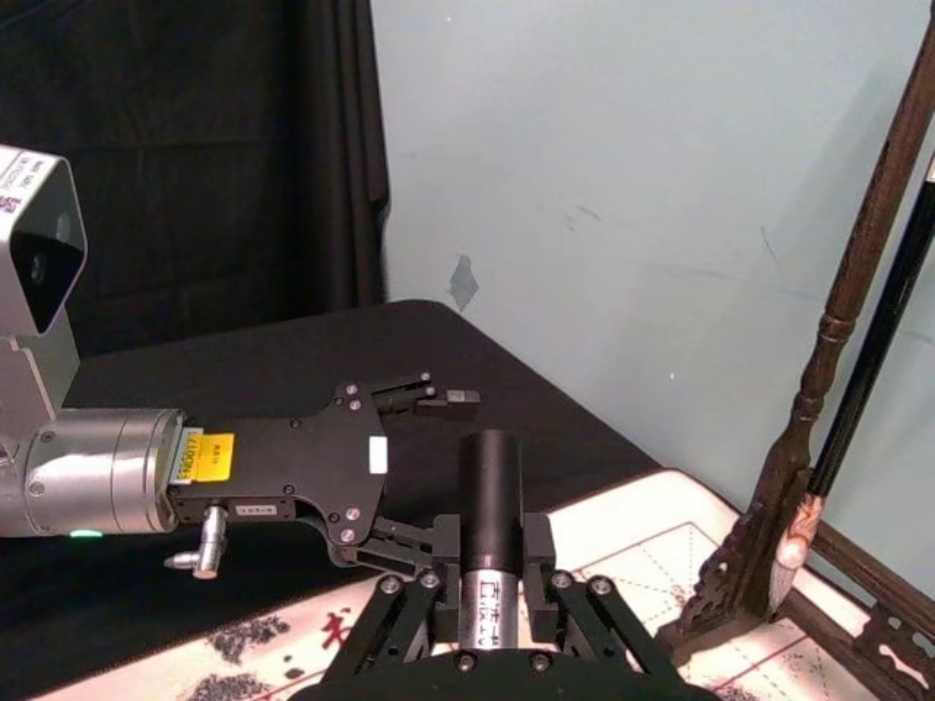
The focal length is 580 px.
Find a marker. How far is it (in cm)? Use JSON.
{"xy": [490, 511], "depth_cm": 16.3}
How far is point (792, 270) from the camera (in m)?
0.365
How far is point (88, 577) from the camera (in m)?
0.366
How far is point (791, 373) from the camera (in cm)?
37.8
